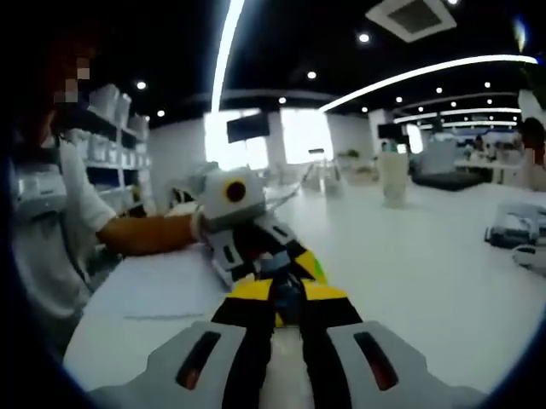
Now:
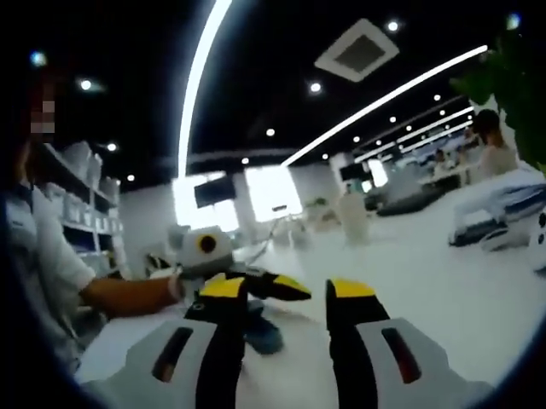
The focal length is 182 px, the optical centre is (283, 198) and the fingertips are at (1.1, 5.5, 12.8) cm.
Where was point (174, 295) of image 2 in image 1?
[194, 235]
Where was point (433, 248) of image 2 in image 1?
[468, 235]
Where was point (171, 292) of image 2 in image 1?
[192, 232]
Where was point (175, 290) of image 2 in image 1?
[196, 231]
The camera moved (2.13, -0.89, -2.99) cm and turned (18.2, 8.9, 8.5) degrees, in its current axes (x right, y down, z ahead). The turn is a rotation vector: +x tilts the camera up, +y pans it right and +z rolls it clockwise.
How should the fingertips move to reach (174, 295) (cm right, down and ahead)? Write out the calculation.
In image 1: (194, 235)
Lens distortion: too large to triangulate
Depth by eye ~ 24.6 cm
Right of the camera ~ -19.4 cm
Down from the camera ~ 17.2 cm
From the fingertips = (right, down, depth) - fingertips = (-19.4, 17.2, 24.6) - (1.1, 5.5, 12.8) = (-20.5, 11.7, 11.8) cm
Would the fingertips close on that exact spot? no
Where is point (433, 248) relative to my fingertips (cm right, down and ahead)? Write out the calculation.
In image 1: (468, 235)
Lens distortion: too large to triangulate
Depth by eye ~ 21.8 cm
Right of the camera ~ 25.1 cm
Down from the camera ~ 8.4 cm
From the fingertips = (right, down, depth) - fingertips = (25.1, 8.4, 21.8) - (1.1, 5.5, 12.8) = (24.0, 2.9, 9.0) cm
Would the fingertips close on that exact spot? no
